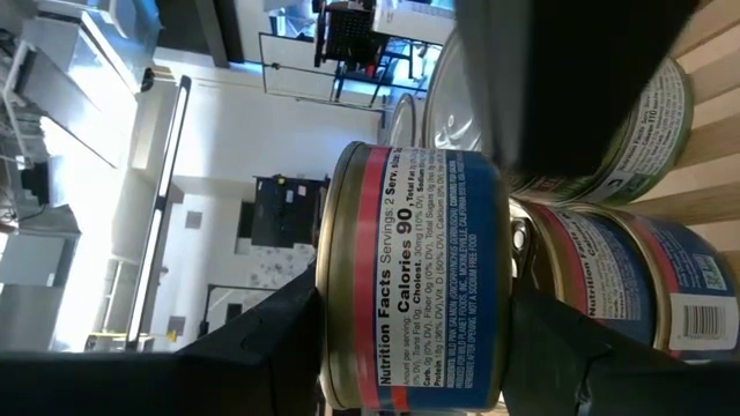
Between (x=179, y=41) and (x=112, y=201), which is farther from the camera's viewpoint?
(x=179, y=41)

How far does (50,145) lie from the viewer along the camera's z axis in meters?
2.394

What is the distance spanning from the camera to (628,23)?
37mm

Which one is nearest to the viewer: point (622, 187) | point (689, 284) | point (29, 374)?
point (29, 374)

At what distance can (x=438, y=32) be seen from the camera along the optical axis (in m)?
1.691

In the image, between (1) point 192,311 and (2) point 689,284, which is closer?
(2) point 689,284

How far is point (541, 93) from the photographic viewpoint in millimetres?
41

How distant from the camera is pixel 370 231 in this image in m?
0.084

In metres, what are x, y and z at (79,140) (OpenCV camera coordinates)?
(-2.120, -0.518, 2.664)

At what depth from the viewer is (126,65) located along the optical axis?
311.9cm

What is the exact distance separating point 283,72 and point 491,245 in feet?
13.958

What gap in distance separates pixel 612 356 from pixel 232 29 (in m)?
4.315

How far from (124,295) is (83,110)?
5.359 feet

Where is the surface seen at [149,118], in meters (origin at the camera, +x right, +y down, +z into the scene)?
(-2.108, -0.884, 3.494)

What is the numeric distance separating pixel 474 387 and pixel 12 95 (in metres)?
2.950

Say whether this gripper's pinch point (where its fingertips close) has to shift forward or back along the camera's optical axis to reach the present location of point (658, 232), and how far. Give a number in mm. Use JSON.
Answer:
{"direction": "forward", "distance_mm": 28}

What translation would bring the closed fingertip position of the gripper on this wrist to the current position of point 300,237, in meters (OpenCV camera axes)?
(-0.592, 0.182, 2.863)

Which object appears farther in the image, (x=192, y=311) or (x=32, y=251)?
(x=192, y=311)

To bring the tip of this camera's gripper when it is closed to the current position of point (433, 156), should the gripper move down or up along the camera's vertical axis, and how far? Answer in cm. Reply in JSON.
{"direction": "up", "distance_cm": 3.4}

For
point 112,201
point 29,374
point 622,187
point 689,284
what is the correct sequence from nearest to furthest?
point 29,374 → point 689,284 → point 622,187 → point 112,201

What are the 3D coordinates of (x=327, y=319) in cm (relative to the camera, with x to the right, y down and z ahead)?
(-1.0, 2.4, 8.4)

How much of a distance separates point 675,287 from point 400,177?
0.354ft

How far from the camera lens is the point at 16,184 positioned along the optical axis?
226.0cm

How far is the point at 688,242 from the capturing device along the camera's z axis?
138 mm

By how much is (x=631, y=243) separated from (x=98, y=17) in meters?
3.581

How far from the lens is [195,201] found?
3.678 m

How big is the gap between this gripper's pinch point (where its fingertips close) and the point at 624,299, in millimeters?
73
